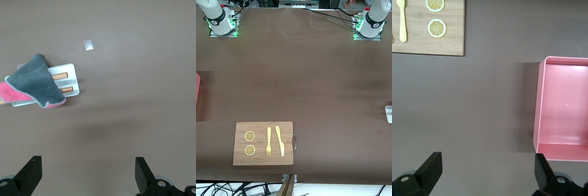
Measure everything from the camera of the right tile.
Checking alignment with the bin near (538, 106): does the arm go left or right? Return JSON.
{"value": "right"}
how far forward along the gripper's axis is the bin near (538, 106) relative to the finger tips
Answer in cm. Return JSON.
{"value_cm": 34.6}
